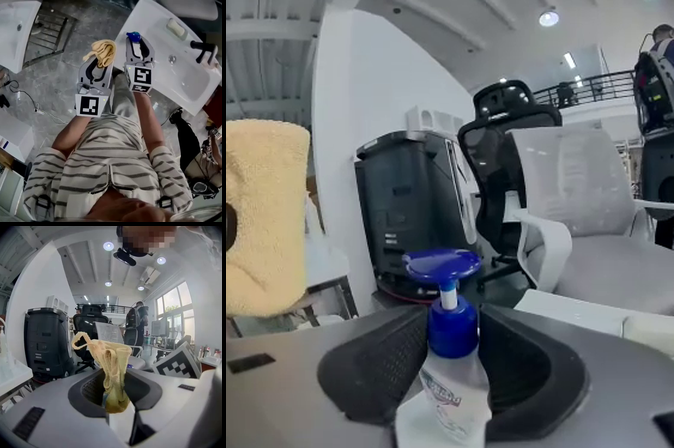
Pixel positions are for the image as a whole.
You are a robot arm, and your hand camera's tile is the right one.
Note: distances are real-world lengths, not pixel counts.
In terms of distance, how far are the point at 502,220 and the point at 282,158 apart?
892 mm

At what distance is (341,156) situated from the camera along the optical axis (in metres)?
1.040

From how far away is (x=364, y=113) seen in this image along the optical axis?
1.784 metres

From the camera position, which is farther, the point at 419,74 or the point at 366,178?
the point at 419,74

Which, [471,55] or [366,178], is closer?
[366,178]

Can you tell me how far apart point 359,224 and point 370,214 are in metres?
0.105

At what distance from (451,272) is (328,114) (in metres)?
1.377

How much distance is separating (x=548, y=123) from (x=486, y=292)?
1.009 meters

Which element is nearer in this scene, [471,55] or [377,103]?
[377,103]

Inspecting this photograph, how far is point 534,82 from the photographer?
15.887ft

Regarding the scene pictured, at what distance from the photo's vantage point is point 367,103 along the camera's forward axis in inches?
70.92

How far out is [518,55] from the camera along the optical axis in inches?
164.54

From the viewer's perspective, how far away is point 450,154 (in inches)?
44.76

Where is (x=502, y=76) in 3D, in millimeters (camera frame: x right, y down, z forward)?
(1802, -5054, 5010)

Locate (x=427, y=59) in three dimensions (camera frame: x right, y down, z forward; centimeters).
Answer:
(-36.6, -274.9, 236.5)

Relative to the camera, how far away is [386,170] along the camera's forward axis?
3.282ft

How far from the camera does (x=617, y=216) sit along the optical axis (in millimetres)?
558
